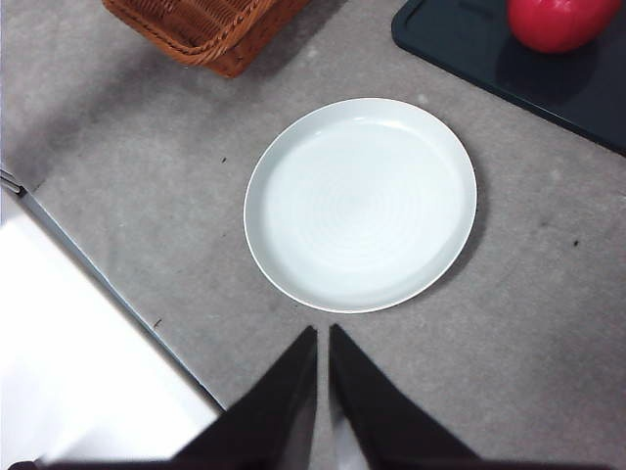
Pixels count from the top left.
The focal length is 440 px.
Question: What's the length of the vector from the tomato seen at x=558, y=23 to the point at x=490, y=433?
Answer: 28.8 cm

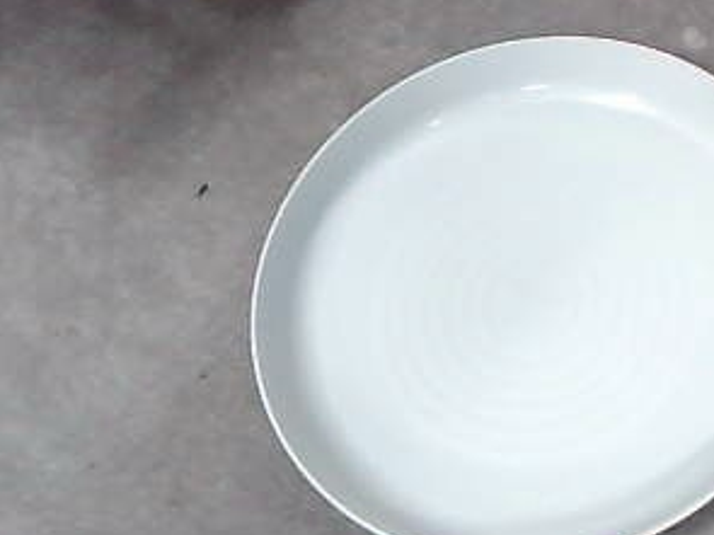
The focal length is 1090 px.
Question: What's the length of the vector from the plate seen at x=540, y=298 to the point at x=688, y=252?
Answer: 5.0 cm

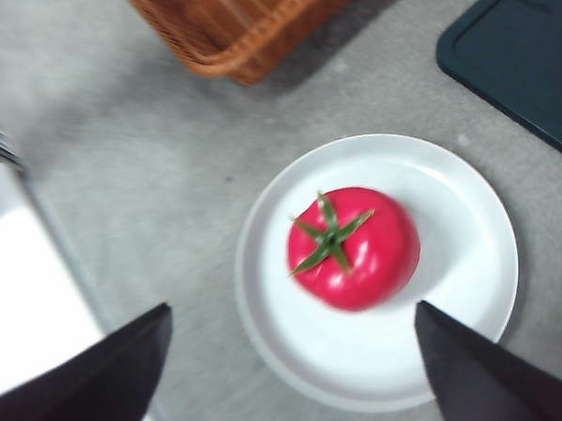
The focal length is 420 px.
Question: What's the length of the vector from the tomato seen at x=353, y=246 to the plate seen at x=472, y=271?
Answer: 8.9 cm

